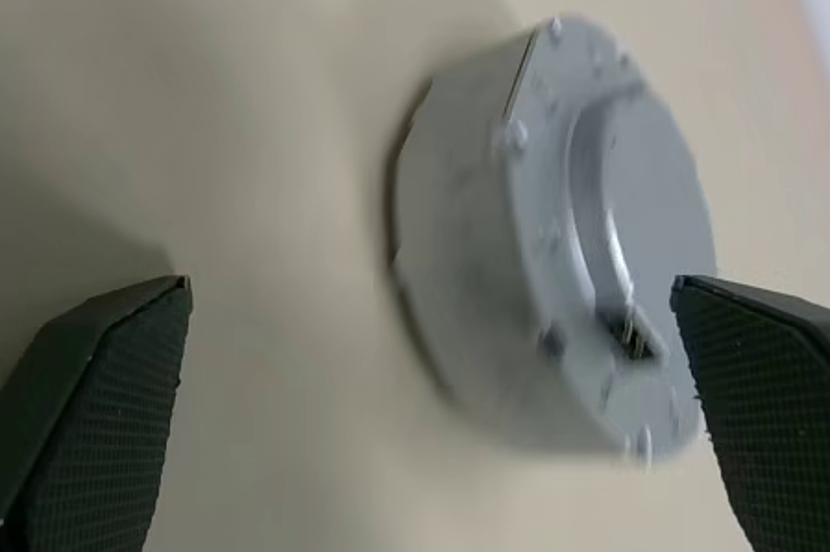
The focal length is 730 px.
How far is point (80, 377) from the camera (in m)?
0.067
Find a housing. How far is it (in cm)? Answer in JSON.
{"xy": [559, 239], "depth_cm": 11.8}
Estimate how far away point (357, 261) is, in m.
0.125
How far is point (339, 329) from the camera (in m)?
0.118
